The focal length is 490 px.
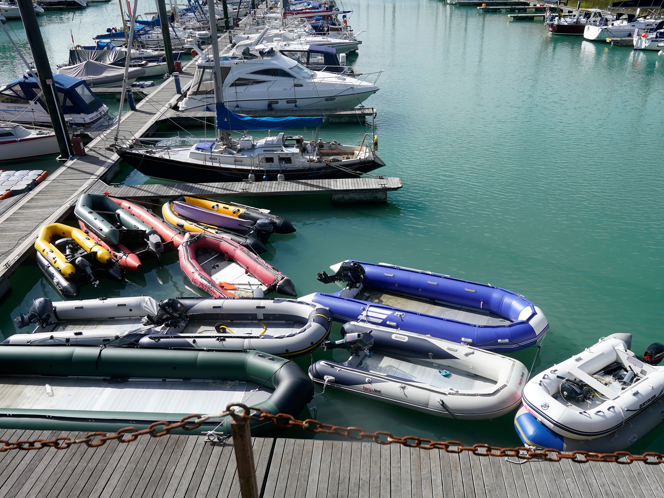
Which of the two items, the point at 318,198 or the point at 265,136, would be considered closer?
the point at 318,198

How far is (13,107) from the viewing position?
76.5 ft

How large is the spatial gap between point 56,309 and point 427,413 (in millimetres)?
8281

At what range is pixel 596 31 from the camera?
45931 millimetres

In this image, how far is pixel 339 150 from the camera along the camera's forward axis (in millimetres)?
18561

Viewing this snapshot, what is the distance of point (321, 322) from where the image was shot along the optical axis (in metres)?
9.76

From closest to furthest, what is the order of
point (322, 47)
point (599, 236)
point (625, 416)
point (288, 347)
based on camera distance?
point (625, 416)
point (288, 347)
point (599, 236)
point (322, 47)

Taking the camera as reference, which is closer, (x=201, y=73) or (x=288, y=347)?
(x=288, y=347)

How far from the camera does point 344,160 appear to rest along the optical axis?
58.2 feet

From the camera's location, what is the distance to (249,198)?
56.2 feet

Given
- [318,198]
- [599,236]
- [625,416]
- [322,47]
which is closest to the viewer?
[625,416]

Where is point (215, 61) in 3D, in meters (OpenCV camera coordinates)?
(-4.02, -6.49, 16.82)

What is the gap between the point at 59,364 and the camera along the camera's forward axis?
29.4 ft

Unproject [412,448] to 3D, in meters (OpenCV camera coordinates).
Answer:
(1.07, 2.65, 6.46)

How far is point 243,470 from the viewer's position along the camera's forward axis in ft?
14.4

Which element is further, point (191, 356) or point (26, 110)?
point (26, 110)

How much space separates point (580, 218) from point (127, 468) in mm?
14607

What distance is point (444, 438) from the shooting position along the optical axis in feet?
27.9

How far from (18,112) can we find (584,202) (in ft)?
81.7

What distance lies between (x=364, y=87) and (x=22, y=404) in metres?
21.8

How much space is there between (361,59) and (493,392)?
38.0 meters

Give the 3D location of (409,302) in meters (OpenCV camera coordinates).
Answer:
(1.85, 1.29, 11.55)

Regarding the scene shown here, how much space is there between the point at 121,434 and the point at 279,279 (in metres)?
6.93
